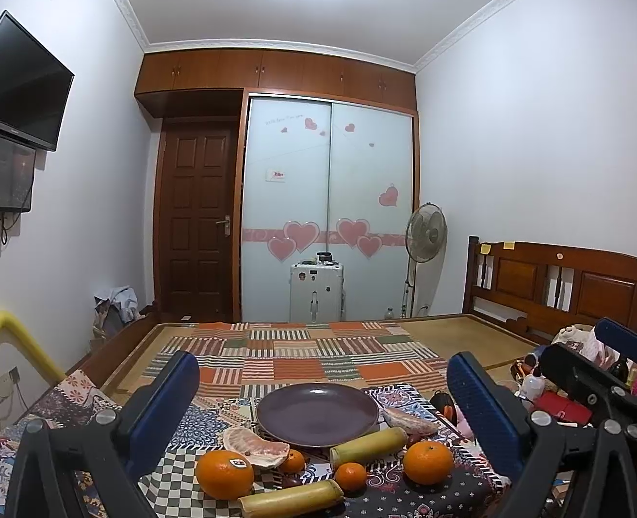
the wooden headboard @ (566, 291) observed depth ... 106.4 cm
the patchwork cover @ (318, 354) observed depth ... 117.1 cm
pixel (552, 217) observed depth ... 114.2 cm
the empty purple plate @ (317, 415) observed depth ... 43.7 cm
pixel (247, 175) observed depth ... 227.3 cm
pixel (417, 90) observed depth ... 241.6 cm
